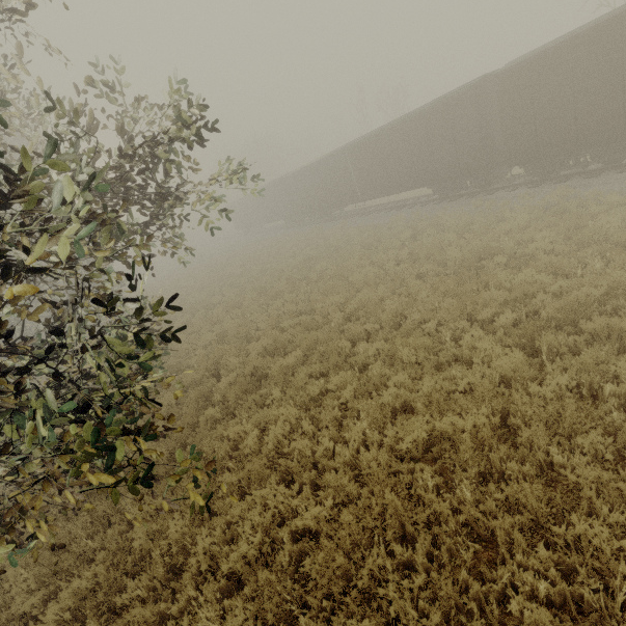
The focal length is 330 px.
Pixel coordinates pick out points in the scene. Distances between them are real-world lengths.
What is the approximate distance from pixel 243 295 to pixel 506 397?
1430 cm

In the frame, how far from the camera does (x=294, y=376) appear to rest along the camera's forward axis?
29.2 ft

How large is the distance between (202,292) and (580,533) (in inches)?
884

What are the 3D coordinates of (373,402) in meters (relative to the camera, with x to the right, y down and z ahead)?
(1.18, 1.74, 6.48)

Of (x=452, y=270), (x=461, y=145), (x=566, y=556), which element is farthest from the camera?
(x=461, y=145)

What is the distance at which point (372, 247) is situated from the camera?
15712 millimetres

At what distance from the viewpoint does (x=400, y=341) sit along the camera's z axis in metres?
7.49

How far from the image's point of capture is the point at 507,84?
12952 mm

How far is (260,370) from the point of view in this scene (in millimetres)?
9470

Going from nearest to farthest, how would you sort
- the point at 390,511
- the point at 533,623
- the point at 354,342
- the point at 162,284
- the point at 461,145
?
1. the point at 533,623
2. the point at 390,511
3. the point at 354,342
4. the point at 461,145
5. the point at 162,284

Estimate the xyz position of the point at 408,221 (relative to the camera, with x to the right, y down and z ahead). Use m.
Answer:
(5.48, -5.25, 18.98)

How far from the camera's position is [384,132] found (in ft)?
61.4

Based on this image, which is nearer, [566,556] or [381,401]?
[566,556]

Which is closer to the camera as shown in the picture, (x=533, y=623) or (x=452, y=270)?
(x=533, y=623)

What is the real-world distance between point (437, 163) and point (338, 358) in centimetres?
1390

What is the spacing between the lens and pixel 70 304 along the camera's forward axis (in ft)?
7.91

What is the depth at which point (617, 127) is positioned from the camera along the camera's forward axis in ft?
36.3

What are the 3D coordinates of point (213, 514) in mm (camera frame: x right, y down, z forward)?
(-1729, 3493, 5797)

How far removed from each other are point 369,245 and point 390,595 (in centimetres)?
1489

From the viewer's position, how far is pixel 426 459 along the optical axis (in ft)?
17.6

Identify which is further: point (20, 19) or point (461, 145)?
point (461, 145)

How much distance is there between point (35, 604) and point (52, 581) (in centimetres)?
34

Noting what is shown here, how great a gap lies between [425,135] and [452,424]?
1599cm
